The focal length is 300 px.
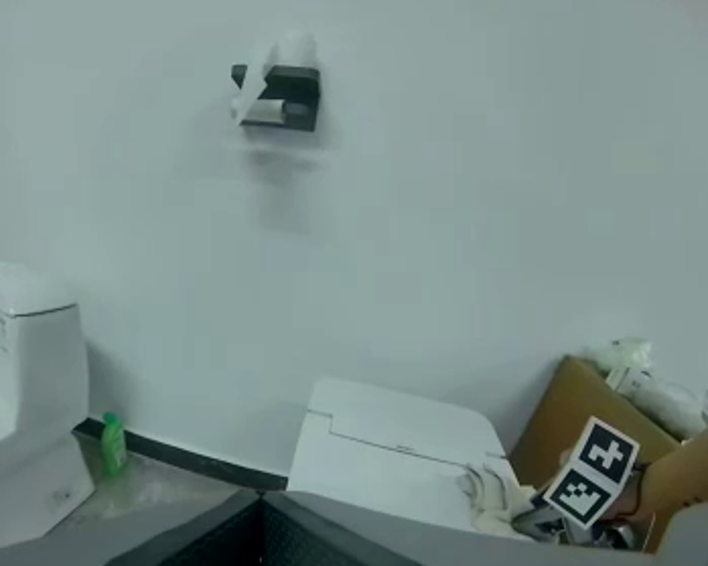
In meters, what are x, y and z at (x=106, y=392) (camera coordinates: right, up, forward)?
(-0.781, -0.340, 0.725)

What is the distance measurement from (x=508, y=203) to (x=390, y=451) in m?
0.596

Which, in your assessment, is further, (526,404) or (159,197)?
(526,404)

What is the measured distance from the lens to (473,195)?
28.14 inches

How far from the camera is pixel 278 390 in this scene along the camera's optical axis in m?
0.761

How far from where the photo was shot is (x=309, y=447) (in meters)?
0.434

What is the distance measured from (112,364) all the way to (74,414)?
26.4 cm

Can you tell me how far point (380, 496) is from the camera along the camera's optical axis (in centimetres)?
37.8

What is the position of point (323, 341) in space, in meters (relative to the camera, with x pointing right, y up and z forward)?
(-0.071, -0.143, 0.745)

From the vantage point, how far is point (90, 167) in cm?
61.2

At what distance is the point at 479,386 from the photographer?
2.631ft

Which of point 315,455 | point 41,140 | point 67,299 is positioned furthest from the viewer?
point 41,140

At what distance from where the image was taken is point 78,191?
0.618 m

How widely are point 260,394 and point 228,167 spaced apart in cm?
58.5

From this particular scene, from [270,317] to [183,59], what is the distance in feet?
2.207

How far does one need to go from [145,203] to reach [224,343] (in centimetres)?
41.8

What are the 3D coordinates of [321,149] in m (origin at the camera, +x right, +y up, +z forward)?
(-0.061, 0.296, 0.669)

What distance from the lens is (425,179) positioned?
2.297ft

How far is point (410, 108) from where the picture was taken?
26.37 inches

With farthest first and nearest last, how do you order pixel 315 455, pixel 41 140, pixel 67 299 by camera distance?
pixel 41 140 → pixel 67 299 → pixel 315 455

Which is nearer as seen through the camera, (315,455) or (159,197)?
(315,455)

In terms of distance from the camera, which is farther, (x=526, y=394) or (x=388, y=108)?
(x=526, y=394)

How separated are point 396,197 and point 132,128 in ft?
2.162
